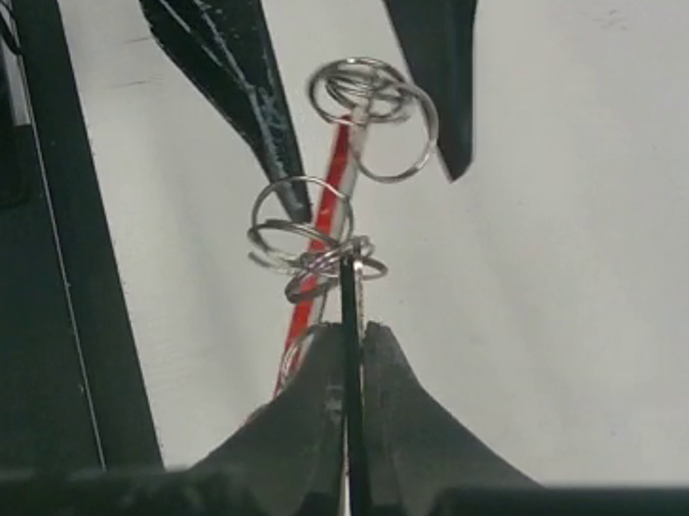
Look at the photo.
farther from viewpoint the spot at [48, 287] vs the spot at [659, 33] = The spot at [659, 33].
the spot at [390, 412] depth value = 9.8 centimetres.
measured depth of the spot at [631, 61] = 65.9 centimetres.
